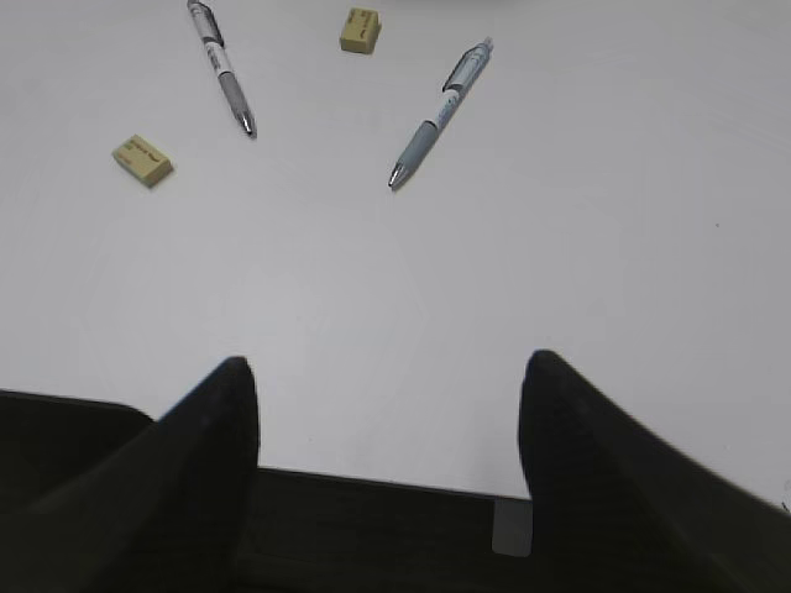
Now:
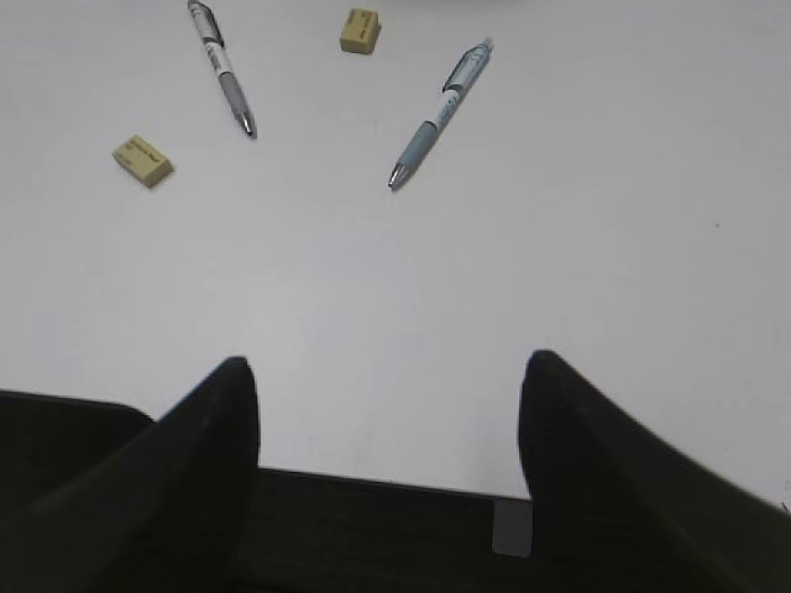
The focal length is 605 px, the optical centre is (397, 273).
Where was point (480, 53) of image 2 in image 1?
[480, 53]
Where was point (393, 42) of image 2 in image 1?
[393, 42]
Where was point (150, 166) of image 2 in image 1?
[150, 166]
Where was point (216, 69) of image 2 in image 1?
[216, 69]
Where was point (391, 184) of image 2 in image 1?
[390, 184]
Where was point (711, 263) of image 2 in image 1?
[710, 263]
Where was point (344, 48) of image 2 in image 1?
[344, 48]
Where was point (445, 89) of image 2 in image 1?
[445, 89]
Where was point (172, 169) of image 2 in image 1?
[172, 169]
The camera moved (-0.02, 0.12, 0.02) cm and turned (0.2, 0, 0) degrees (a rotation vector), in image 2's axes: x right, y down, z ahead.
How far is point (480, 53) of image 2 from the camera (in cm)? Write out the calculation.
In image 1: (480, 53)
Lens distortion: small
With the camera's turn undone = (480, 53) rotated by (-0.2, 0, 0) degrees = (480, 55)
Shift in y = 55 - 53 = 2 px, too small to triangulate
Depth ≈ 43.0 cm
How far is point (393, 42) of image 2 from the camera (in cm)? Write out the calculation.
In image 1: (393, 42)
Lens distortion: small
With the camera's turn undone = (393, 42) rotated by (-0.2, 0, 0) degrees = (393, 44)
Shift in y = 44 - 42 = 2 px, too small to triangulate
Depth ≈ 44.6 cm
